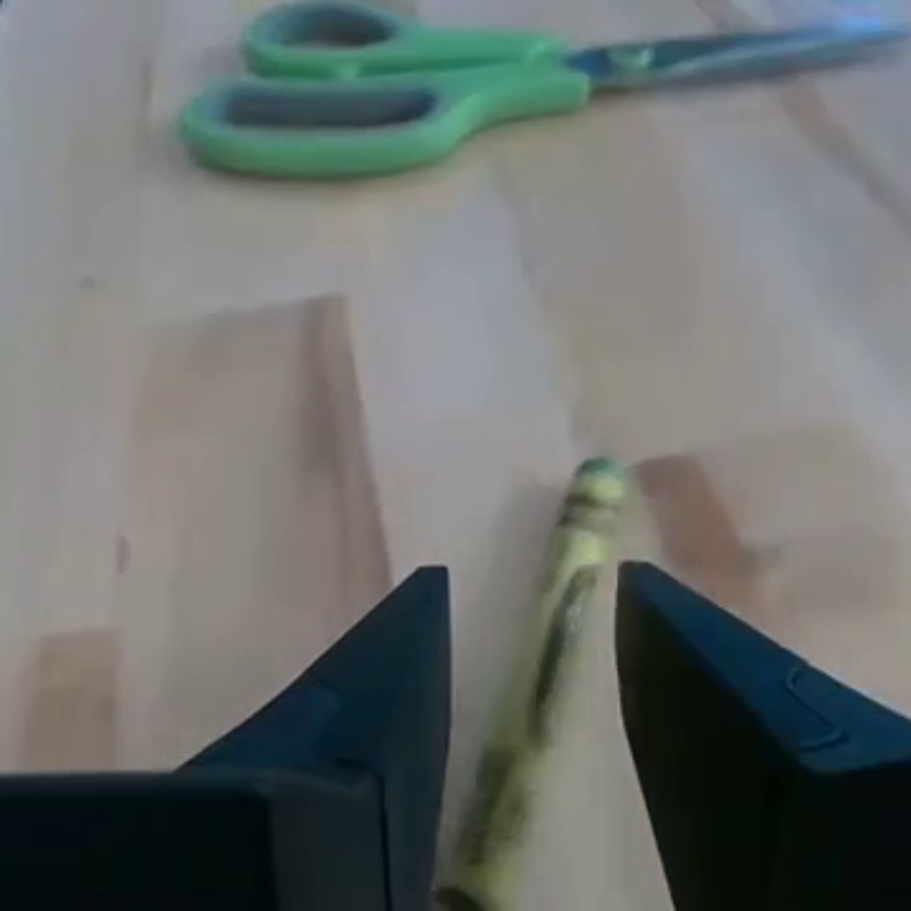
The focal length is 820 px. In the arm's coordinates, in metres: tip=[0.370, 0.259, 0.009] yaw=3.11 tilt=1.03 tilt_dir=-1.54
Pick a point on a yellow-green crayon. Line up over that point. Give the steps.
Yellow-green crayon: pixel (499, 821)
Where the gripper would land: (533, 645)
Gap right in the image ≈ -0.005 m
Gap up in the image ≈ -0.025 m
Image right, in the arm's axes = (cos(yaw), sin(yaw)) = (cos(3.11), sin(3.11)) = (-1.000, 0.032)
Image up, in the arm's axes = (-sin(yaw), cos(yaw)) = (-0.032, -1.000)
Move = gap right * image right + gap up * image up = -0.005 * (-1.000, 0.032) + (-0.025) * (-0.032, -1.000) = (0.006, 0.025) m
New position = tip + move = (0.370, 0.259) + (0.006, 0.025) = (0.376, 0.284) m
Distance to move = sqrt(0.006^2 + 0.025^2) = 0.026 m
Lined up already (within 0.02 m)? 0.026 >= 0.02, so no
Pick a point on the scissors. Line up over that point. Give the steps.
Scissors: pixel (370, 92)
Where the gripper would land: (533, 645)
Gap right in the image ≈ -0.032 m
Gap up in the image ≈ 0.149 m
Image right, in the arm's axes = (cos(yaw), sin(yaw)) = (cos(3.11), sin(3.11)) = (-1.000, 0.032)
Image up, in the arm's axes = (-sin(yaw), cos(yaw)) = (-0.032, -1.000)
Move = gap right * image right + gap up * image up = -0.032 * (-1.000, 0.032) + 0.149 * (-0.032, -1.000) = (0.027, -0.150) m
New position = tip + move = (0.370, 0.259) + (0.027, -0.150) = (0.397, 0.109) m
Distance to move = sqrt(0.027^2 + (-0.150)^2) = 0.152 m
Lined up already (within 0.02 m)? 0.152 >= 0.02, so no
